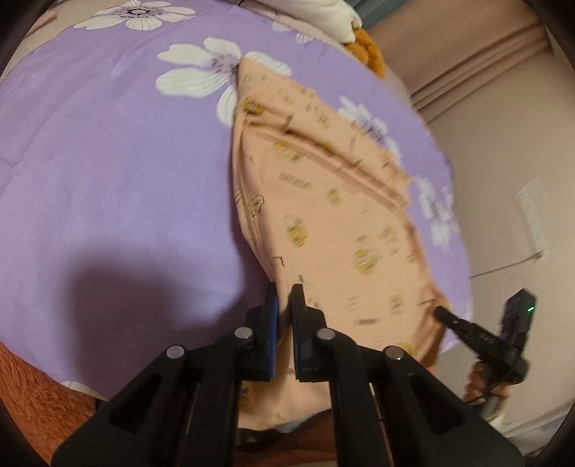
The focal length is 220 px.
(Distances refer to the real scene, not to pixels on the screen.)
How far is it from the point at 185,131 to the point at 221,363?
0.171m

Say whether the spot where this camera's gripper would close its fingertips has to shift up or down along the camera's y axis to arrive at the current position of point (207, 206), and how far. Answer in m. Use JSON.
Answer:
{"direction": "up", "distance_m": 0.054}

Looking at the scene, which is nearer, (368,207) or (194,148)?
(194,148)

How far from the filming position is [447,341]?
0.345m

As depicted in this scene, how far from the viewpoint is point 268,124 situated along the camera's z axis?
0.678 ft

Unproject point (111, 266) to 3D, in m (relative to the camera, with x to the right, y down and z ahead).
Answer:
(-0.098, 0.017, 0.093)

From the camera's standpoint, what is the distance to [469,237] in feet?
3.373

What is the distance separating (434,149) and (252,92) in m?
0.823

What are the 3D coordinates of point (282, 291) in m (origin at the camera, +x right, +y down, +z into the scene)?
(-0.003, 0.029, 0.109)

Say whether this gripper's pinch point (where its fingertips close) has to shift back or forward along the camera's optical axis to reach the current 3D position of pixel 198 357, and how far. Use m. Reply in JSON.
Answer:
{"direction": "back", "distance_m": 0.067}

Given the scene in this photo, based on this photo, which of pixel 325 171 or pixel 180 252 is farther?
pixel 325 171

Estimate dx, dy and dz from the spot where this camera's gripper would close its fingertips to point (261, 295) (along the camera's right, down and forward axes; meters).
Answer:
(-0.018, 0.006, 0.014)

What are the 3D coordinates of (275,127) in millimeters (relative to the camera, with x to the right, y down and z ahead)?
(-14, -113, 213)

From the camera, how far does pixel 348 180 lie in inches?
10.60

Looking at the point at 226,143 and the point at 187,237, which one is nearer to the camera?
the point at 187,237

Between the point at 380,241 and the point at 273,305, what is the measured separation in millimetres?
199

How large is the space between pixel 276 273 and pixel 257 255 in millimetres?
28

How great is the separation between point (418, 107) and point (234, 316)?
5.956 ft

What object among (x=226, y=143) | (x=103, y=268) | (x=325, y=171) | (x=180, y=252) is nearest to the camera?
(x=103, y=268)

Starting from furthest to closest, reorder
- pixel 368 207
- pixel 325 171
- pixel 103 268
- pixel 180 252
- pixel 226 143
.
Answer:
1. pixel 368 207
2. pixel 325 171
3. pixel 226 143
4. pixel 180 252
5. pixel 103 268

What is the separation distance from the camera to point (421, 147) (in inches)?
25.30

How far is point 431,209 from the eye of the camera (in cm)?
51.7

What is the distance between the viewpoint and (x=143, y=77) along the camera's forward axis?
0.142 metres

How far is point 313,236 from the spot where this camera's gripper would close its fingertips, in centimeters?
6.7

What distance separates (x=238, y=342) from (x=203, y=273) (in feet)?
0.223

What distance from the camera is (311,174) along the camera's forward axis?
222 mm

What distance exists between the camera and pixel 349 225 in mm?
224
